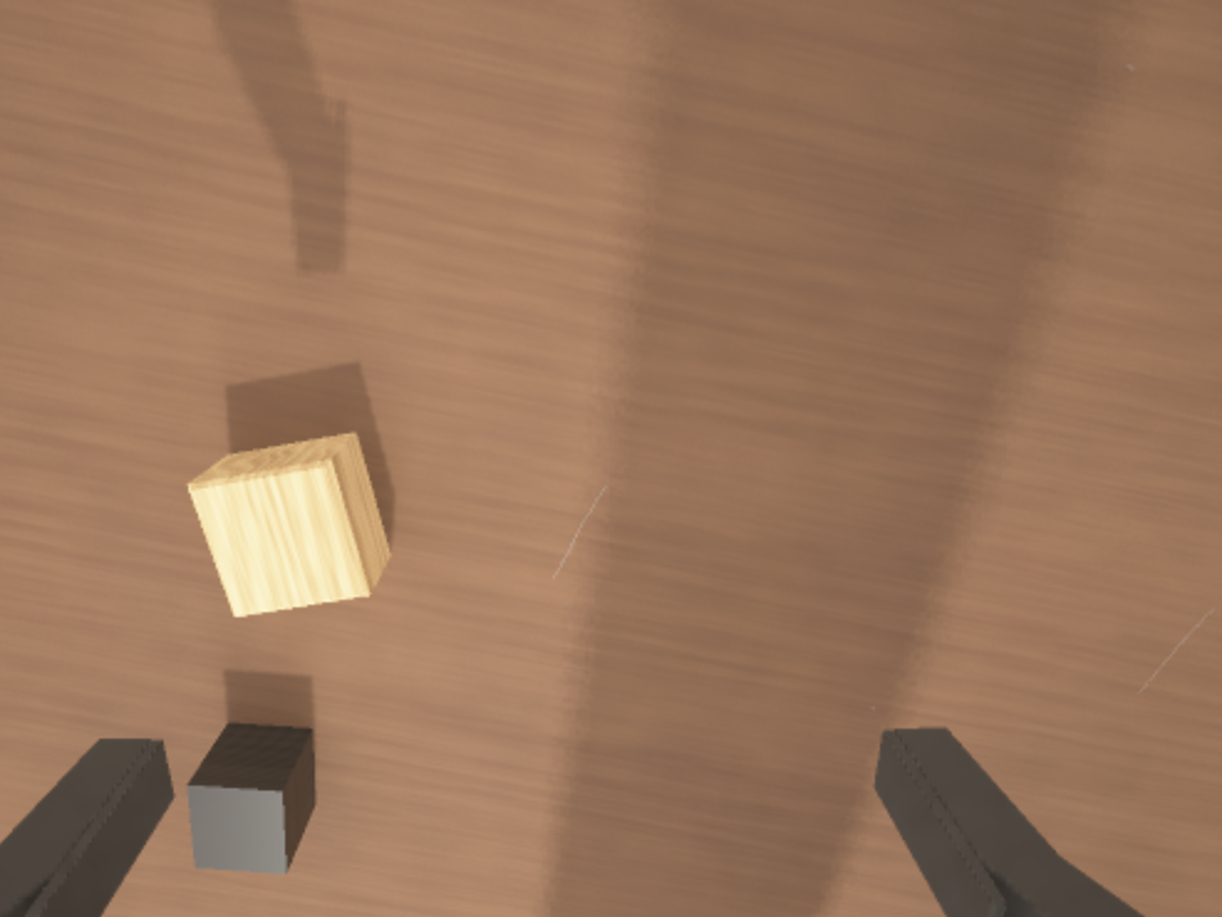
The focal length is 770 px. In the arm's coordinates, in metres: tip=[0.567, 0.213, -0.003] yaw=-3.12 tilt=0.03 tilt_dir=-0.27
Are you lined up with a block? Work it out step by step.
Block: at (293, 524)
Going straight down, the gripper lands at: (542, 528)
Error right in the picture ≈ -0.057 m
Error up in the picture ≈ 0.011 m
Picture right, in the arm's axes = (cos(yaw), sin(yaw)) = (cos(-3.12), sin(-3.12)) = (-1.000, -0.022)
Picture up, in the arm's axes = (-sin(yaw), cos(yaw)) = (0.022, -1.000)
Move = error right × picture right + error up × picture up = -0.057 × (-1.000, -0.022) + 0.011 × (0.022, -1.000) = (0.057, -0.010) m
New position = tip + move = (0.567, 0.213) + (0.057, -0.010) = (0.624, 0.203) m
Length of the move = √(0.057² + (-0.010)²) = 0.058 m
Lined up (within 0.02 m)? 0.058 ≥ 0.02, so no
